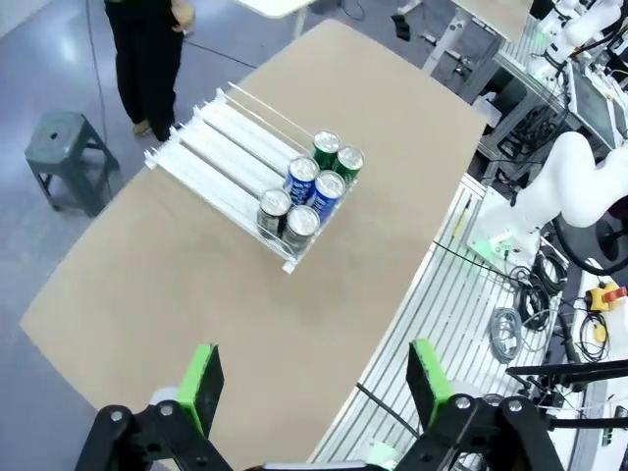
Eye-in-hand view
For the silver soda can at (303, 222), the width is 1.9 in.
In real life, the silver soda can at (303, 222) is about 2.9 in long.
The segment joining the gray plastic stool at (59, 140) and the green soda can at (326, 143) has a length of 46.7 in.
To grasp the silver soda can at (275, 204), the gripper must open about 1.8 in.
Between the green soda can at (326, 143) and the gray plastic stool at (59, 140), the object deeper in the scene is the gray plastic stool.
